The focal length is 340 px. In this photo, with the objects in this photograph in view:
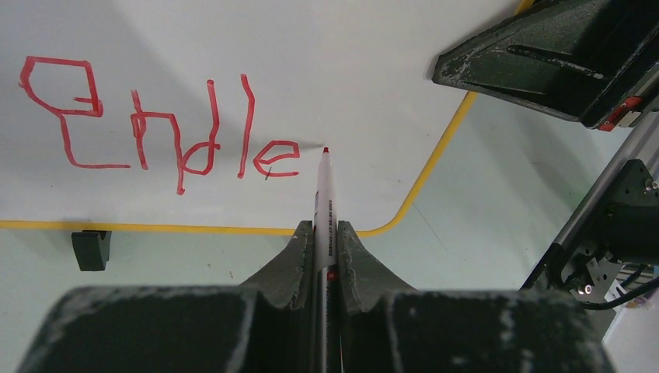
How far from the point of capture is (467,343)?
3.1 centimetres

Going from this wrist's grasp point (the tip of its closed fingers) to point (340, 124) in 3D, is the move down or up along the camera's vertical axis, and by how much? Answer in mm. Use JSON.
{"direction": "up", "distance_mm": 53}

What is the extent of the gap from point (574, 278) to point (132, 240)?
1.384ft

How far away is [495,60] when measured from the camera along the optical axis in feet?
0.529

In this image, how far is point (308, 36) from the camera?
0.147 m

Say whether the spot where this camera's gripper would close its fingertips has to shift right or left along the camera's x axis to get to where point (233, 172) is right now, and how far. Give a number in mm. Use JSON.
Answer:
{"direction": "left", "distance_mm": 55}

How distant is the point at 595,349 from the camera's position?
0.110 ft

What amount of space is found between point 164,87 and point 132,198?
0.076 m

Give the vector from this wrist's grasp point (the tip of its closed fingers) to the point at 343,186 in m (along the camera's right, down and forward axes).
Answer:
(0.009, -0.020, 0.066)

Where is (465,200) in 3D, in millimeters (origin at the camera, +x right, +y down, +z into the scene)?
(132, 13, 329)

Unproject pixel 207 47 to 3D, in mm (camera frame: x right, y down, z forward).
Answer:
(-53, -59, 141)

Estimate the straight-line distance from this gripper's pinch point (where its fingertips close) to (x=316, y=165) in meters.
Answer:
0.060

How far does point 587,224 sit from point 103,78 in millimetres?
457

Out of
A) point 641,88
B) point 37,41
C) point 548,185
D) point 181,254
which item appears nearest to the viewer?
point 37,41

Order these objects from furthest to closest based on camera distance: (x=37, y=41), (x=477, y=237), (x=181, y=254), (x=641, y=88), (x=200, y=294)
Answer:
(x=477, y=237) → (x=181, y=254) → (x=641, y=88) → (x=37, y=41) → (x=200, y=294)

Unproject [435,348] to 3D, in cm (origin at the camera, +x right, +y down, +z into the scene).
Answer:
(1.0, 1.5, 3.1)

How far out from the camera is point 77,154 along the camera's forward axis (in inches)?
6.46

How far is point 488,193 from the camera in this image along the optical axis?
339mm

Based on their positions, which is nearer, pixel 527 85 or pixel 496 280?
pixel 527 85

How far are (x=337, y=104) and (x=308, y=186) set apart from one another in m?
0.059

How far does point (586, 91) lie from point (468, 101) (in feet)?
0.178

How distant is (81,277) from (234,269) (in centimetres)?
9.6

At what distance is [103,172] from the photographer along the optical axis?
0.174 meters

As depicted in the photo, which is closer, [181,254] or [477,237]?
[181,254]

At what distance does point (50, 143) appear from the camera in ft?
0.516

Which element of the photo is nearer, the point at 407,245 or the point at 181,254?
the point at 181,254

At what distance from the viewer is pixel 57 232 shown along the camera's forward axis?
21.2cm
